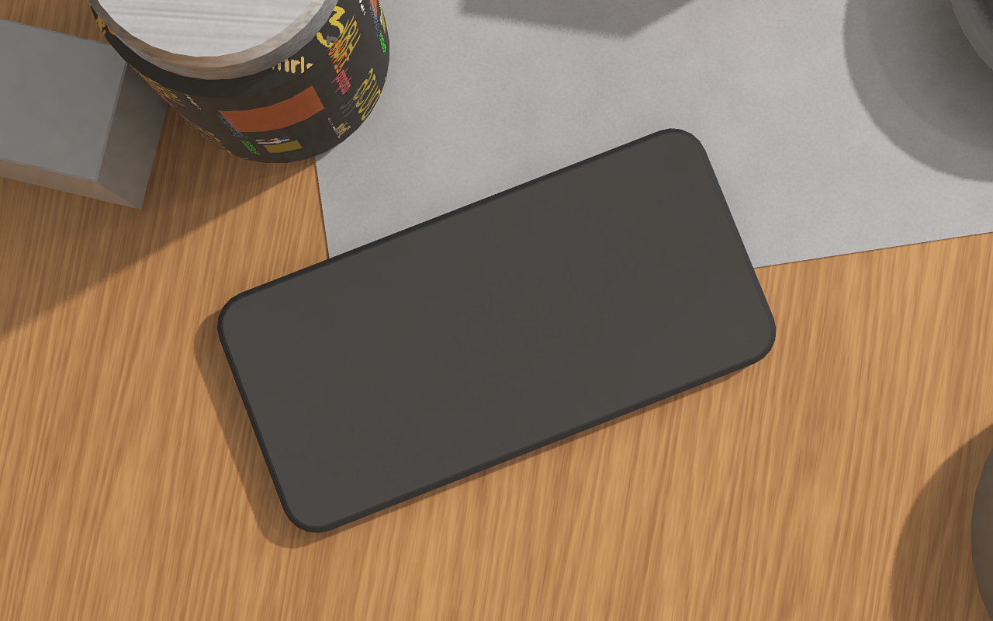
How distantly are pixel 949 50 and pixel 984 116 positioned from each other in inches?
0.89

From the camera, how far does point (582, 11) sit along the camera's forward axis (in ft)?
1.41

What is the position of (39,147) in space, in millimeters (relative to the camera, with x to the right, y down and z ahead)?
(-121, -43, 379)

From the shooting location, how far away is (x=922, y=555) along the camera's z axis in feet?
1.37

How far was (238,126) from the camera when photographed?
37.0cm

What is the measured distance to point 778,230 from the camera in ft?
1.39

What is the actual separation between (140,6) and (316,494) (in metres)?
0.15

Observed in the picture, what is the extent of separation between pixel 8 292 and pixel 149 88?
0.250 ft

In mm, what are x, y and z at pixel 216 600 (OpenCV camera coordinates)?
(-82, 84, 417)

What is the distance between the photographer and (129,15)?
318 mm

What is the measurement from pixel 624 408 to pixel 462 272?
0.06 metres

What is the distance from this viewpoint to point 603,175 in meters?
0.42

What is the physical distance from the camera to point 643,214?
1.368ft

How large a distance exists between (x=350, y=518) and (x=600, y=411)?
7.8 centimetres

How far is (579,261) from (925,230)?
0.342 feet

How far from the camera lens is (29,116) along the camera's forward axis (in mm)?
379

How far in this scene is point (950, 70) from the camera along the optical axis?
0.43 metres

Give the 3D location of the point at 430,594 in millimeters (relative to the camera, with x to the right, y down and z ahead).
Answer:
(-19, 83, 417)
